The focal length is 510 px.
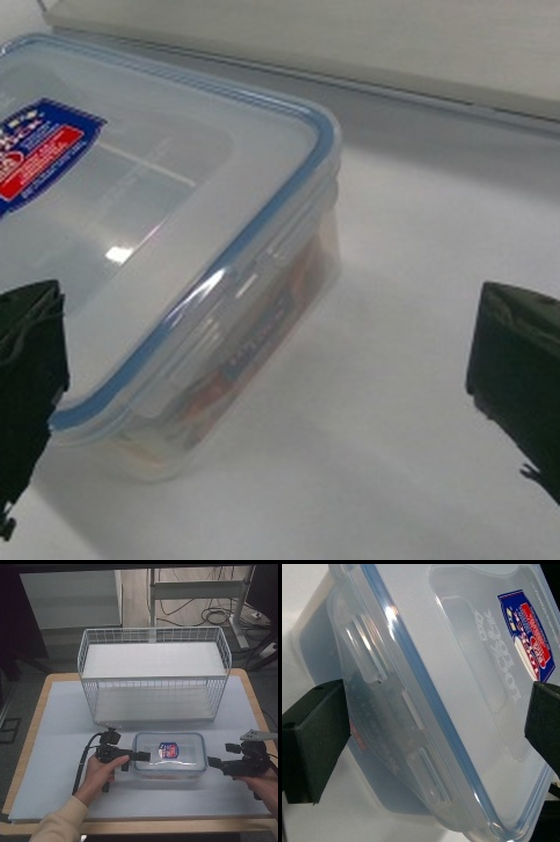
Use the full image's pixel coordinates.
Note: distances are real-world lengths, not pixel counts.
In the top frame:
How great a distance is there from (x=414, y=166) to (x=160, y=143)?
116 millimetres

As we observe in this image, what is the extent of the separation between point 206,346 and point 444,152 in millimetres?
151

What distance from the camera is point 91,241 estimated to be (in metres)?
0.145

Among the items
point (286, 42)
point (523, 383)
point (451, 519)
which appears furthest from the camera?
point (286, 42)

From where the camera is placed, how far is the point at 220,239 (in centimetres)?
13.8

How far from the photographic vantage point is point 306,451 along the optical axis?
16.8 cm

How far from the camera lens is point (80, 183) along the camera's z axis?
0.523ft

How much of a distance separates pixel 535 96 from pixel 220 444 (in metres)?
0.190

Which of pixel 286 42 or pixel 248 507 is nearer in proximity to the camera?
pixel 248 507

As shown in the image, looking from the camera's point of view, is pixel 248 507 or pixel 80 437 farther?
pixel 248 507

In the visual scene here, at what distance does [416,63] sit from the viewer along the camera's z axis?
0.834ft

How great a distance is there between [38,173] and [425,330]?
0.476ft

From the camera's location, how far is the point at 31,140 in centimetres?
17.7

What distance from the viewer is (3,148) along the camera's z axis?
17.8 centimetres

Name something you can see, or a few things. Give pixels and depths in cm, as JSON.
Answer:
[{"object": "container", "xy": [103, 245], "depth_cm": 14.3}]

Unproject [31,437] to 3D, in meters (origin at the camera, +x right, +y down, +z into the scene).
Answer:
(-0.038, 0.024, 0.073)

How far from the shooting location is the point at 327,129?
152 millimetres

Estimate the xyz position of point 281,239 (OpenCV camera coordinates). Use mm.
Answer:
(0, -11, 141)
